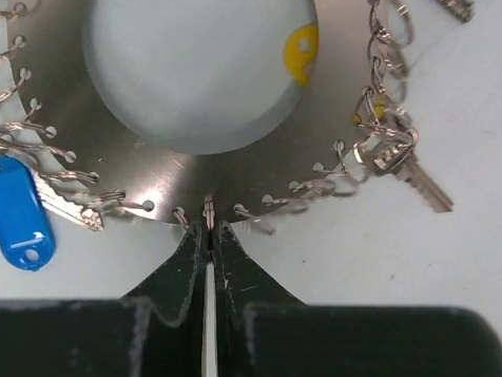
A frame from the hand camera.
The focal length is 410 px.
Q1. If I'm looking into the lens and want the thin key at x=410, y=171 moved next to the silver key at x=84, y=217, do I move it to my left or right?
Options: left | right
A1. right

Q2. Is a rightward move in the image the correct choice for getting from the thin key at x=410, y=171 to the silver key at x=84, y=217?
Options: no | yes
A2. no

